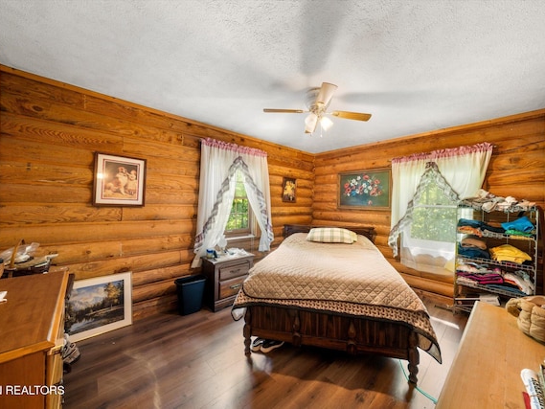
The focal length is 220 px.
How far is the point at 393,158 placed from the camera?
11.7 ft

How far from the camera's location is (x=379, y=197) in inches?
148

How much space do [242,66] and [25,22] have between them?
139cm

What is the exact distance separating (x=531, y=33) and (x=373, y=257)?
223cm

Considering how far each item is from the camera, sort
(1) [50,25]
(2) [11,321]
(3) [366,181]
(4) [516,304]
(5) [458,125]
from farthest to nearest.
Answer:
(3) [366,181]
(5) [458,125]
(1) [50,25]
(4) [516,304]
(2) [11,321]

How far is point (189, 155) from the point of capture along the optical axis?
312 centimetres

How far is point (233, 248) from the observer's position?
3.58 m

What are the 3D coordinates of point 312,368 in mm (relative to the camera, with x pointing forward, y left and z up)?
(1936, -367, -1444)

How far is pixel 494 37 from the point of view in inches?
54.4

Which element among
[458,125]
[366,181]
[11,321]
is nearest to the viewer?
[11,321]

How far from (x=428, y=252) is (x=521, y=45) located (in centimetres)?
264

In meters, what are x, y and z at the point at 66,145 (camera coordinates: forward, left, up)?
(2.34, 2.04, 0.59)

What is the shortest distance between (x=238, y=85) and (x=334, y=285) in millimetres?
2072

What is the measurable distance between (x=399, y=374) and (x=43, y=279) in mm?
2671

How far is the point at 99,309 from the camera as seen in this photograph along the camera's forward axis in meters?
2.49

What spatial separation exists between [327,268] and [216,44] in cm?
209

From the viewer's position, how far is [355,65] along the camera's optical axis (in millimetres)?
1726

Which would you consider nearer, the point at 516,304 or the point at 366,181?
the point at 516,304

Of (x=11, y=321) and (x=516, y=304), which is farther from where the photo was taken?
(x=516, y=304)

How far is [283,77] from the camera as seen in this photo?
194 centimetres

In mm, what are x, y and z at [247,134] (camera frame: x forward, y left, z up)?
(3629, 381, 1136)

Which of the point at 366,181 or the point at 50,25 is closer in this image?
the point at 50,25

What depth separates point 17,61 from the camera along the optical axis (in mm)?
1975
